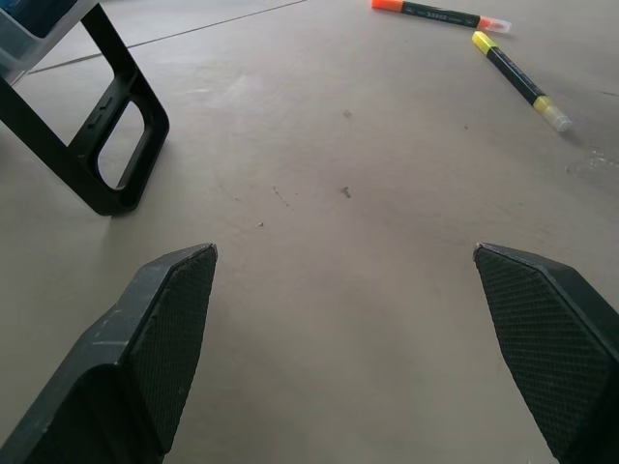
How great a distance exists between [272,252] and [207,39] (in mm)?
202

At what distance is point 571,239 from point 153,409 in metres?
0.20

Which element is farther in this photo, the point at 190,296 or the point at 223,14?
the point at 223,14

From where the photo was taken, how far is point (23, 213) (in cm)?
15.8

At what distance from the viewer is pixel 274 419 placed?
0.11 m

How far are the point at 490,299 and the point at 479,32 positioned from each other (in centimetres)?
31.9

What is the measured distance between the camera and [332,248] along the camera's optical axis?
167mm

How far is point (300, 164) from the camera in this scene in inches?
7.89

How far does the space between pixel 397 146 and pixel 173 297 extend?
17.8 cm

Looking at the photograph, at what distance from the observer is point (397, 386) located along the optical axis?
0.13m

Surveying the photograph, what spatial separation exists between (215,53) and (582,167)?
25.1 centimetres

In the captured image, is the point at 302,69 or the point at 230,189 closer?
the point at 230,189

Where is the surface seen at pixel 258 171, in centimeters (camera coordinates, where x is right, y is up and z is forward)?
(-2.6, 3.1, 19.4)

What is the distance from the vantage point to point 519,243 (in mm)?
181

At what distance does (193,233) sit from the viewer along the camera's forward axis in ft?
0.54

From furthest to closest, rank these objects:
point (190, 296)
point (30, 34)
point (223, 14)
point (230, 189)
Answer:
1. point (223, 14)
2. point (230, 189)
3. point (30, 34)
4. point (190, 296)

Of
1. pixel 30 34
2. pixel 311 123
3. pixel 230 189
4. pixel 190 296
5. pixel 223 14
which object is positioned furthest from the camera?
pixel 223 14

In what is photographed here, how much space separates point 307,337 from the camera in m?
0.14

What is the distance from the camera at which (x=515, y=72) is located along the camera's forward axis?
0.29m

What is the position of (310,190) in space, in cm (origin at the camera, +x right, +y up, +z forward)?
(0.1, 2.1, 18.9)

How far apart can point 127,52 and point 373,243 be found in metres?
0.15

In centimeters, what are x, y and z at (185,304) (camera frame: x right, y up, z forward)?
(-2.6, -1.5, 7.8)
